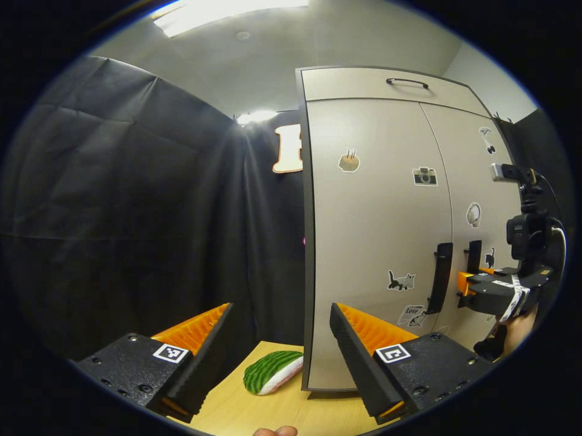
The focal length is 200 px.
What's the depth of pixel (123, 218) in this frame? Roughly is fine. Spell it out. Forty centimetres
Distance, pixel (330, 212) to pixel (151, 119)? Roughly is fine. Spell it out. Sixty-seven centimetres
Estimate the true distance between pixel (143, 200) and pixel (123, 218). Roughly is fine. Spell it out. Nine centimetres
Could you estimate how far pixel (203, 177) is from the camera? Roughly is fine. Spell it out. Seventy-three centimetres
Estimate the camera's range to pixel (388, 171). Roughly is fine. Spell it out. Thirty centimetres
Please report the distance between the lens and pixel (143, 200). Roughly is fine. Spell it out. Forty-six centimetres
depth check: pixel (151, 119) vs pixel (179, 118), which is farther Pixel (179, 118)
